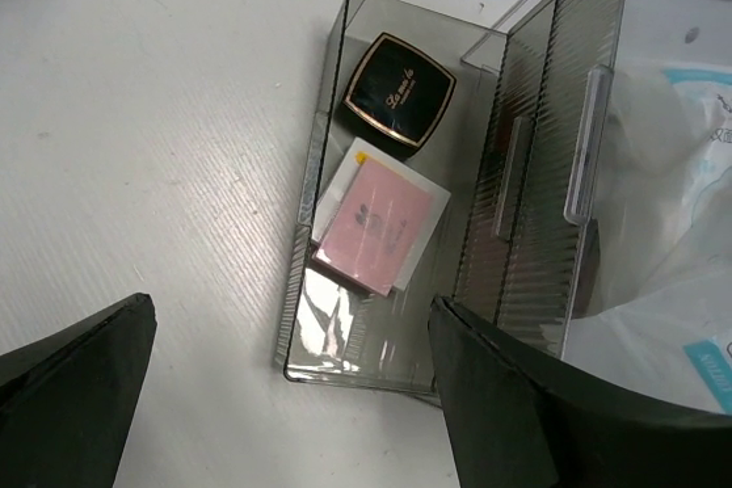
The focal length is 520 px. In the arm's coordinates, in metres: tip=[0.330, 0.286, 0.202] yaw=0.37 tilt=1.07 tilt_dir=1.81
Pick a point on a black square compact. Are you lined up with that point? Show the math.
Black square compact: at (400, 91)
Spot straight below the gripper: (236, 324)
Error right in the picture ≈ 0.101 m
Error up in the picture ≈ 0.155 m
Picture right, in the arm's axes = (cos(yaw), sin(yaw)) = (cos(0.37), sin(0.37)) = (0.932, 0.362)
Picture up, in the arm's axes = (-sin(yaw), cos(yaw)) = (-0.362, 0.932)
Move = error right × picture right + error up × picture up = 0.101 × (0.932, 0.362) + 0.155 × (-0.362, 0.932) = (0.038, 0.181) m
Target = tip + move = (0.330, 0.286) + (0.038, 0.181) = (0.368, 0.467) m
Length of the move = √(0.038² + 0.181²) = 0.185 m
Lined up (within 0.02 m)? 0.185 ≥ 0.02, so no
